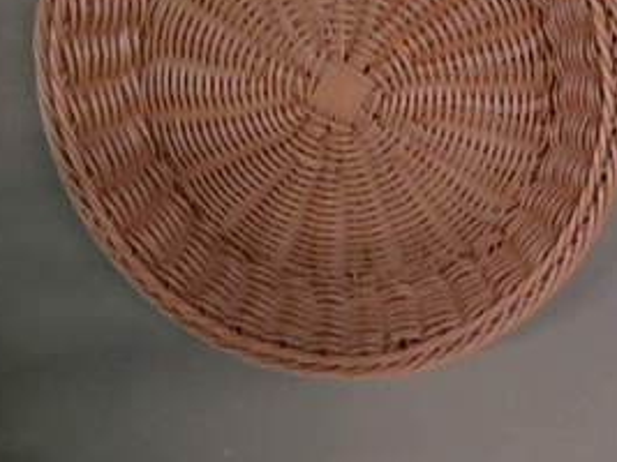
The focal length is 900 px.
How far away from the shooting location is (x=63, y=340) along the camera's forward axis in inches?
22.86

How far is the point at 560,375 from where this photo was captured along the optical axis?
52.1cm

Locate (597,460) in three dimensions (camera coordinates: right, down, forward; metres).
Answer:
(0.180, 0.143, 0.532)

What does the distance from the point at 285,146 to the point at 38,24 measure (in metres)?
0.131

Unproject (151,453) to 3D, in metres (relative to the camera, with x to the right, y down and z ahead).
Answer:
(-0.101, 0.146, 0.593)

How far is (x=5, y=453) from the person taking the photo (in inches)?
24.19

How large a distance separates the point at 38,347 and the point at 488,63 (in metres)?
0.327

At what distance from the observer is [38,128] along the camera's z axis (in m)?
0.543

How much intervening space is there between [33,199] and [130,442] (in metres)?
0.164

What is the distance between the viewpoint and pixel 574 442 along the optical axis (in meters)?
0.531

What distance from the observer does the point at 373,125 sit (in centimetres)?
48.9

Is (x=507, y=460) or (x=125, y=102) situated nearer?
(x=125, y=102)

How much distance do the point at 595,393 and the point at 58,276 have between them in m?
0.331

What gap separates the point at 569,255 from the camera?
0.441 meters

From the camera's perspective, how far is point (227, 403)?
57.1cm

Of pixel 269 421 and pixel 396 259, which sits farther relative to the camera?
pixel 269 421

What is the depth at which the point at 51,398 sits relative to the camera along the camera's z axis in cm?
59.5

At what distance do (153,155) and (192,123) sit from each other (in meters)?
0.029

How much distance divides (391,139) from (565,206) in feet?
0.329

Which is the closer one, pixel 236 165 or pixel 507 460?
pixel 236 165

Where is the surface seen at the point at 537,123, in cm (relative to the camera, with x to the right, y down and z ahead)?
(12.1, -5.7, 47.1)
